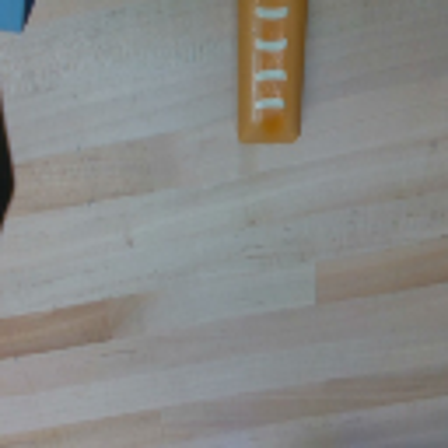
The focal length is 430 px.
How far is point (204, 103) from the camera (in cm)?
34.6
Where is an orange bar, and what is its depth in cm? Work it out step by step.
Pixel: (271, 33)
Endpoints: (239, 71), (302, 71)
Apparent size = 302 - 239 = 63 px
Physical size ≈ 4.7 cm
Distance from the camera = focal length · physical size / apparent size = 430 · 4.7 / 63 = 32.1 cm
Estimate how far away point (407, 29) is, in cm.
32.5
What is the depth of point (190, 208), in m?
0.376
